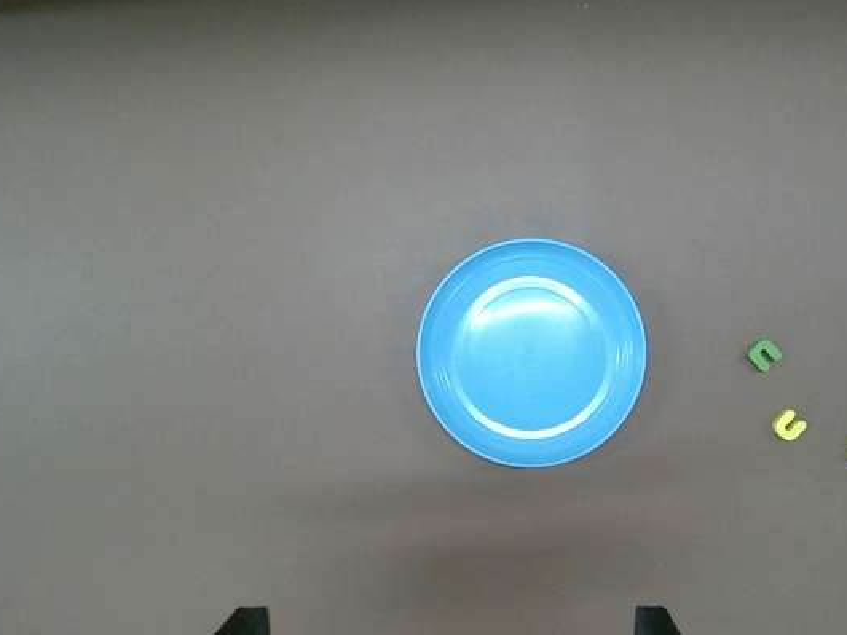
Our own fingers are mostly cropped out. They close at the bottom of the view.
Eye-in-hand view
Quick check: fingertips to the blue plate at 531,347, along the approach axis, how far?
around 393 mm
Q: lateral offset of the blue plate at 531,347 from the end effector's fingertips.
right by 44 mm
